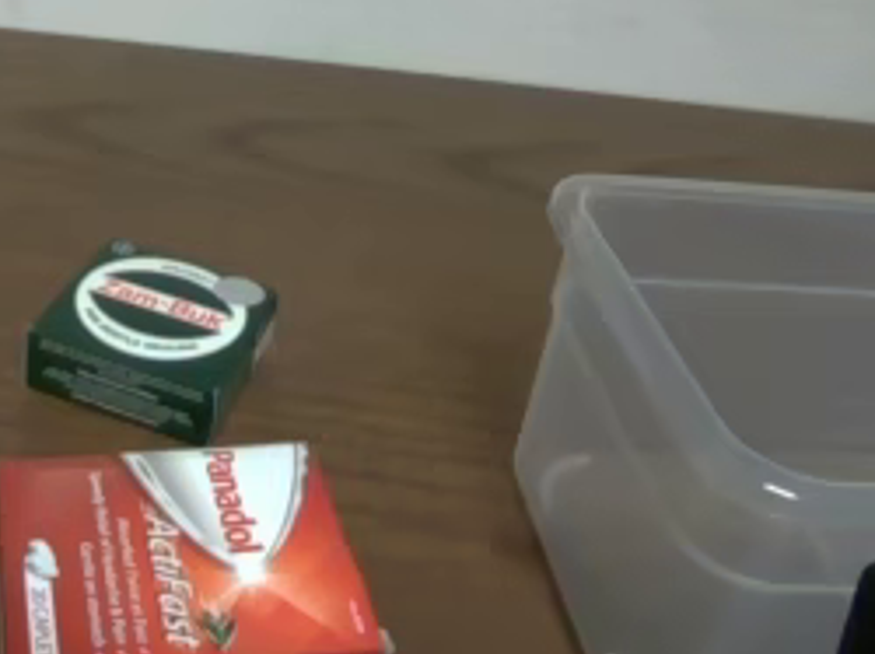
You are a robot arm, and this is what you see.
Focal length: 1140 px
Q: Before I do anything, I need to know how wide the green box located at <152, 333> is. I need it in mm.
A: 67 mm
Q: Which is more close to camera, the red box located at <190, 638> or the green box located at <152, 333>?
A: The red box
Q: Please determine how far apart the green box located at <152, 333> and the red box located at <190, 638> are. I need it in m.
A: 0.119 m
